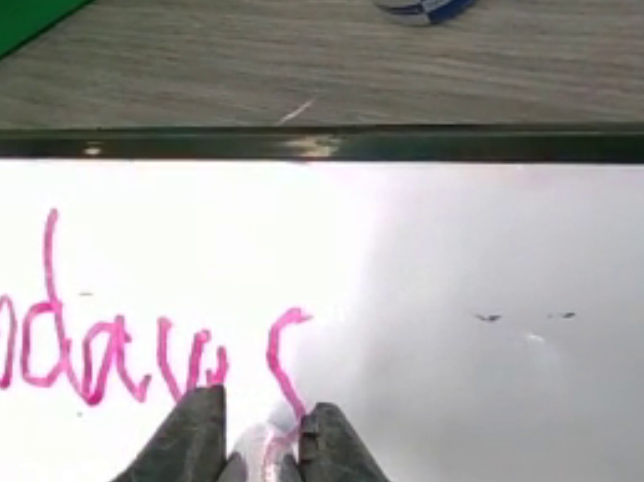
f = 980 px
camera distance: the surface at (406, 341) less than the surface at (75, 207)? Yes.
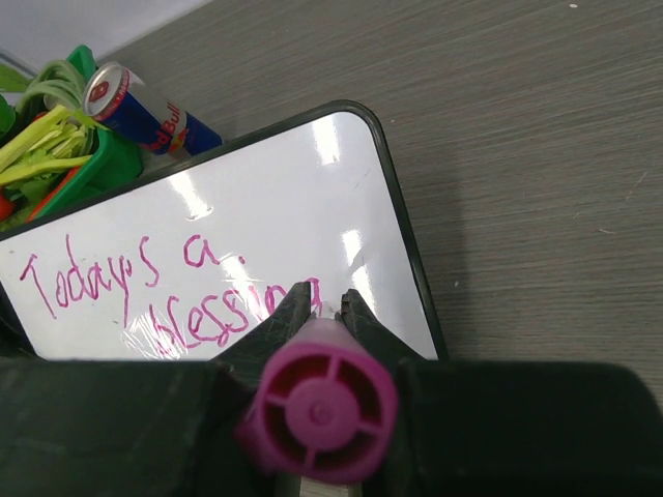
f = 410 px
camera distance: the surface at (17, 230) less than the surface at (291, 214)? No.
